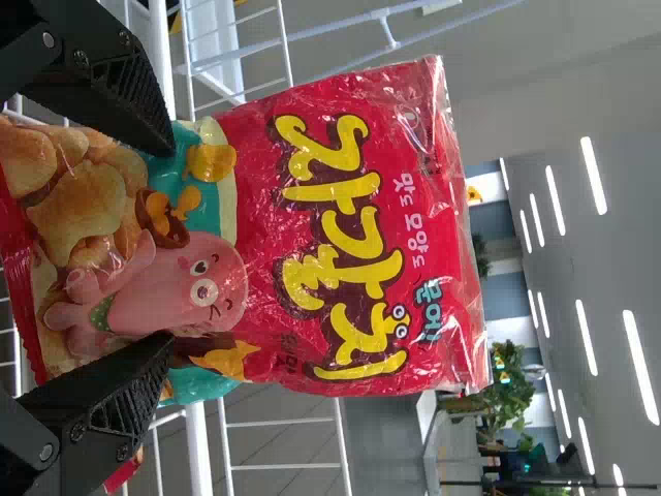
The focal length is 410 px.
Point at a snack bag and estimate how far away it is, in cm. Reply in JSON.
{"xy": [300, 248], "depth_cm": 16.5}
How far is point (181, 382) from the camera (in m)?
0.188
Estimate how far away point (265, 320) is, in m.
0.162
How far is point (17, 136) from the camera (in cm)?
16.2
